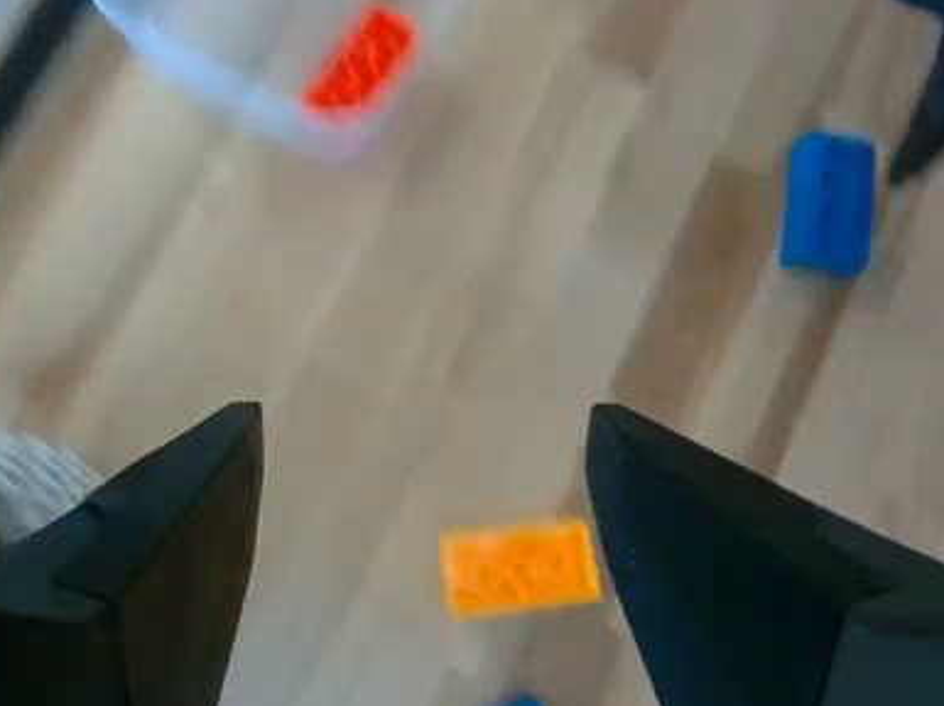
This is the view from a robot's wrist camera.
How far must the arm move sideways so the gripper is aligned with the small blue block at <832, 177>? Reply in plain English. My estimate is 0.207 m right.
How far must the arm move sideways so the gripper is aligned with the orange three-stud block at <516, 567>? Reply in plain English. My estimate is 0.053 m right.
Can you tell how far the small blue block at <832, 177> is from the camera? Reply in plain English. Close to 0.368 m.
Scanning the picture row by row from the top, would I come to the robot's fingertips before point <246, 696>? Yes.
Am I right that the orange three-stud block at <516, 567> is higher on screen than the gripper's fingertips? No.
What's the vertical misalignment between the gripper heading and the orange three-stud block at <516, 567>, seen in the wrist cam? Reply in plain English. Just 0.164 m down.
